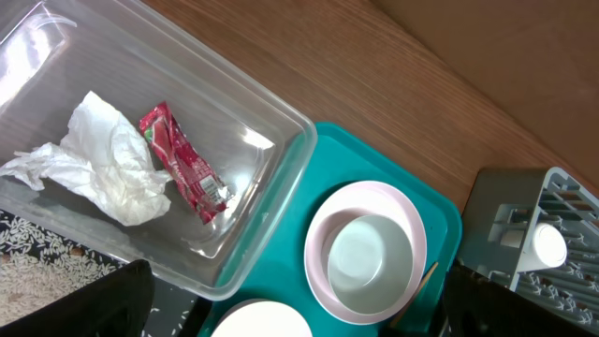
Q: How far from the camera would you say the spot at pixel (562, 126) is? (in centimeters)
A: 50.3 cm from the camera.
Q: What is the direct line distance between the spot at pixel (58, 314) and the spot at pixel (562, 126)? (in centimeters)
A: About 66.5 cm apart.
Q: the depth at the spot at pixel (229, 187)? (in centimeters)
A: 36.4 cm.
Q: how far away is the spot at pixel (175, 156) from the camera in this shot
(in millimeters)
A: It's about 318 mm away.
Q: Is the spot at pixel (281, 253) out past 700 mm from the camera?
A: no
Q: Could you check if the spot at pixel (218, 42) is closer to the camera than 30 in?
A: yes
